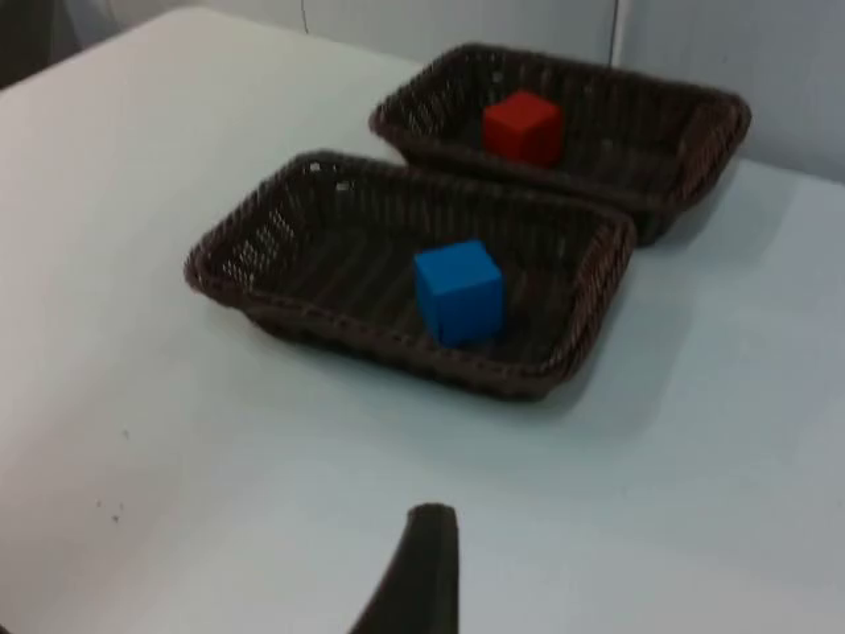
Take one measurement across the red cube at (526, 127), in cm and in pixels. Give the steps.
Actual span ≈ 6.9 cm
Edges: (484, 122), (562, 132)
Span in pixels = √((562 - 484)² + (132 - 122)²) = 79 px
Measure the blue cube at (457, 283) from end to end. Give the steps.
Actual span ≈ 6.9 cm
Edges: (448, 245), (472, 340)
Span in pixels = √((472 - 448)² + (340 - 245)²) = 98 px
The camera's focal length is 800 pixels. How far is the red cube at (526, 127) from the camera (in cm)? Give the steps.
Depth = focal length · actual span / span in pixels = 800 · 6.9 / 79 = 69.9 cm
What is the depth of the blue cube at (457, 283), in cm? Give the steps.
Depth = focal length · actual span / span in pixels = 800 · 6.9 / 98 = 56.3 cm
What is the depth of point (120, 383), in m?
0.58
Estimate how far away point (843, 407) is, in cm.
52.6
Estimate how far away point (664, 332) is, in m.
0.59
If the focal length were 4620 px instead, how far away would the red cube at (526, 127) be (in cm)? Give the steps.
Depth = focal length · actual span / span in pixels = 4620 · 6.9 / 79 = 403.5 cm
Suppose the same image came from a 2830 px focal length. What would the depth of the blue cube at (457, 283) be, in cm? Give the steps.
Depth = focal length · actual span / span in pixels = 2830 · 6.9 / 98 = 199.3 cm
